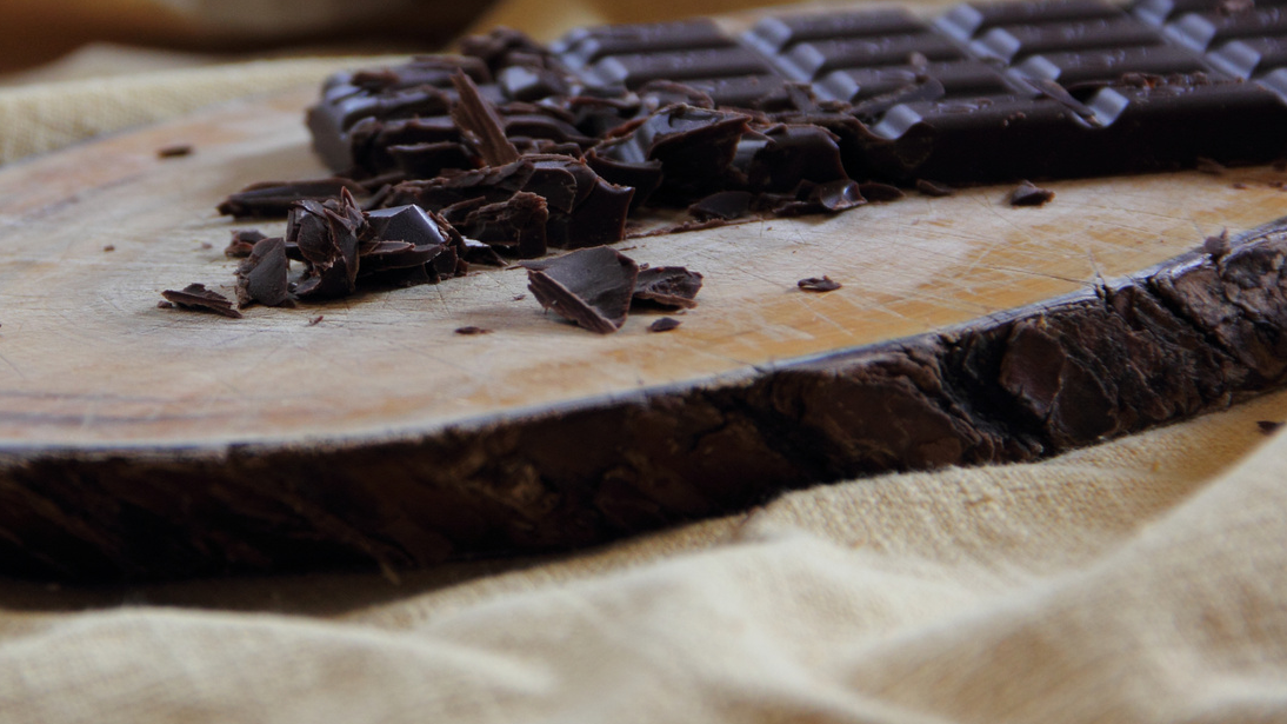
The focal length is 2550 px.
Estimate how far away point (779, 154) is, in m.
0.375
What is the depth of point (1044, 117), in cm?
37.9
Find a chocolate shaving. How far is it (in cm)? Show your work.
Location: (281, 196)
Endpoints: (217, 208), (355, 184)
Apparent span = √((355 - 217)² + (208 - 184)²) = 140 px
Actual span ≈ 2.1 cm
Distance = focal length × actual span / apparent span = 2550 × 2.1 / 140 = 38.2 cm
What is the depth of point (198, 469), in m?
0.307
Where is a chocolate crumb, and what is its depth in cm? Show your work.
Location: (586, 287)
Endpoints: (527, 281), (632, 291)
Apparent span = √((632 - 527)² + (291 - 281)²) = 105 px
Actual span ≈ 1.4 cm
Distance = focal length × actual span / apparent span = 2550 × 1.4 / 105 = 34.0 cm
